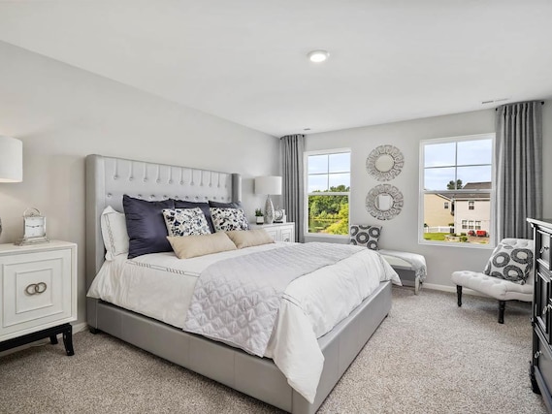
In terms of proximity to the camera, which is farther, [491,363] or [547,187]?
[547,187]

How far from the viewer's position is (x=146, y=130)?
334cm

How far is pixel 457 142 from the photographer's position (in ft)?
14.2

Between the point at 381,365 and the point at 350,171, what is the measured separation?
334 centimetres

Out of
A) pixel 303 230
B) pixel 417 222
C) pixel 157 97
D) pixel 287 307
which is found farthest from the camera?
pixel 303 230

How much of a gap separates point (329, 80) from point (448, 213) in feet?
9.01

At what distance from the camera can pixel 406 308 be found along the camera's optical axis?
140 inches

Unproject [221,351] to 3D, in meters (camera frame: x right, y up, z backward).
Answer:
(-0.34, -0.89, -1.86)

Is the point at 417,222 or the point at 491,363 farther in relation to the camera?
the point at 417,222

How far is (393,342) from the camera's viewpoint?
8.72 feet

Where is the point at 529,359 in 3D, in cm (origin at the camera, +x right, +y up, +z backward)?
(194, -117, -243)

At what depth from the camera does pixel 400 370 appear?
2.21 metres

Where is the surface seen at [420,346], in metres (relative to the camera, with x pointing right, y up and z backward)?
(1.21, -1.17, -2.61)

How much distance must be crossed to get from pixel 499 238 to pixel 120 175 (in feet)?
14.9

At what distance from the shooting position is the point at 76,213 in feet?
8.98

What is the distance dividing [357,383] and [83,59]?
333 centimetres

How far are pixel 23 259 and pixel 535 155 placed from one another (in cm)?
520

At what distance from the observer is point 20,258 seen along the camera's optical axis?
2015 millimetres

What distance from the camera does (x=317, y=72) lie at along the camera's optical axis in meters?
2.85

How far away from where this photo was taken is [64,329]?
7.40 feet

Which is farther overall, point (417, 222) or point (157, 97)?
point (417, 222)

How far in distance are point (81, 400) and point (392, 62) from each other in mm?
3367

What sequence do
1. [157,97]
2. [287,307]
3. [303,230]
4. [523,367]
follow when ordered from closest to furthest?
[287,307] < [523,367] < [157,97] < [303,230]
